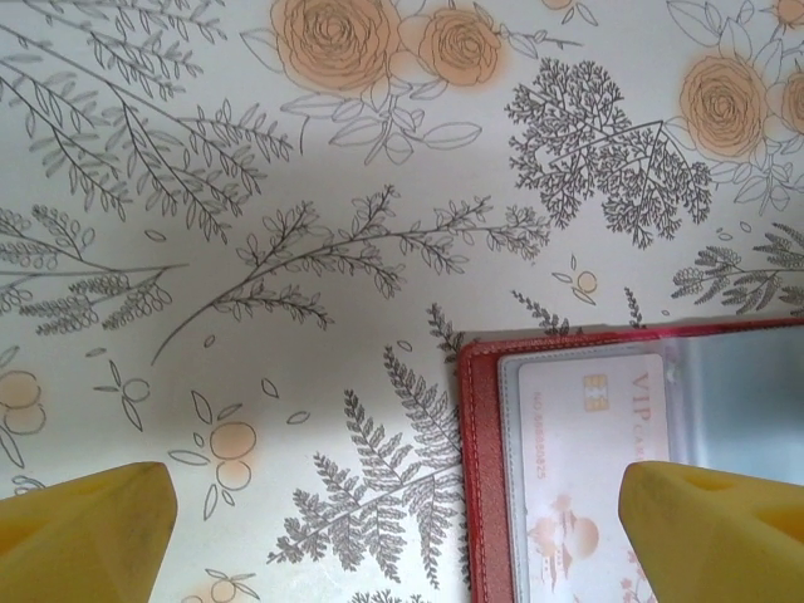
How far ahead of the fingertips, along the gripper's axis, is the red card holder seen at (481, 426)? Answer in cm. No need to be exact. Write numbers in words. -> six centimetres
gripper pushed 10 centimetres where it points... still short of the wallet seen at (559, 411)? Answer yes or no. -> no
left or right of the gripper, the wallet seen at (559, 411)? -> right
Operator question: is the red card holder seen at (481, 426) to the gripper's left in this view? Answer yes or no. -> no
